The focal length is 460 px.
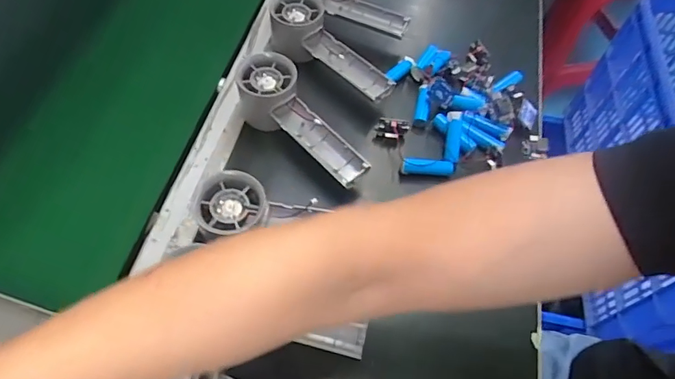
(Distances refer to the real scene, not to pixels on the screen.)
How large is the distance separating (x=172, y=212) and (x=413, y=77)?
289 millimetres

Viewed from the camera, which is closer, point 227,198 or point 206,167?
point 227,198

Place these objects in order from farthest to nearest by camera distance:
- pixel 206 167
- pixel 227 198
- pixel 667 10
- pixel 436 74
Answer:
pixel 667 10 → pixel 436 74 → pixel 206 167 → pixel 227 198

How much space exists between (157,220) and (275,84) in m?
0.167

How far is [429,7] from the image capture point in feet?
3.371

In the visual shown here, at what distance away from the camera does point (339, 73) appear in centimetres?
48.6

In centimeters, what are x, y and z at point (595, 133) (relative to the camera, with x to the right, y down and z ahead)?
(49.7, -10.8, 89.2)

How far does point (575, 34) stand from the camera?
4.029 ft

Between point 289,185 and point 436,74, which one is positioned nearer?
point 289,185

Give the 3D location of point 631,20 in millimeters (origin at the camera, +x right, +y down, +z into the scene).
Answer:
(505, -291, 796)

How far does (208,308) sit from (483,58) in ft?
1.378

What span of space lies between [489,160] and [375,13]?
214 millimetres

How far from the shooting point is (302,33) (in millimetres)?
483

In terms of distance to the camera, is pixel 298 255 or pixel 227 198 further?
pixel 227 198

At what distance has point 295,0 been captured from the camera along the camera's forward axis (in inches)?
19.45

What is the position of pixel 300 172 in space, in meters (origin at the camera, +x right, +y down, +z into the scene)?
(-0.036, -0.016, 0.449)

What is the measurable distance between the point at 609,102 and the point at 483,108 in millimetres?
531

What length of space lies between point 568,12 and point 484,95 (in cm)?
96.7

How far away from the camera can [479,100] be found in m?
0.479

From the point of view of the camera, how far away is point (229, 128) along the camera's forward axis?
1.532 ft

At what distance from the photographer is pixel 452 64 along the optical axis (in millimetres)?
507

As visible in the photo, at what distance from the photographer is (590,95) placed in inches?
37.14

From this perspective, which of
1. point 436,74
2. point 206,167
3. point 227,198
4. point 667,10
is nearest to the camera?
point 227,198
